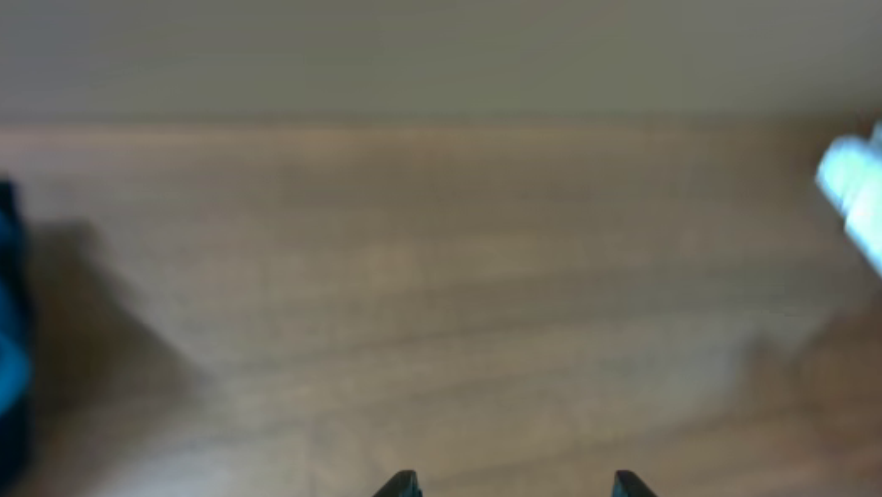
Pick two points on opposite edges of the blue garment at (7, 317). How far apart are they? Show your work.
Real size: about 17.8 cm
Endpoints: (7, 182), (7, 486)
Apparent size = 486 - 182 = 304 px
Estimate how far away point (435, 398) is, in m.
0.370
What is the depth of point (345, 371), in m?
0.367
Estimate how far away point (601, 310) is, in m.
0.440
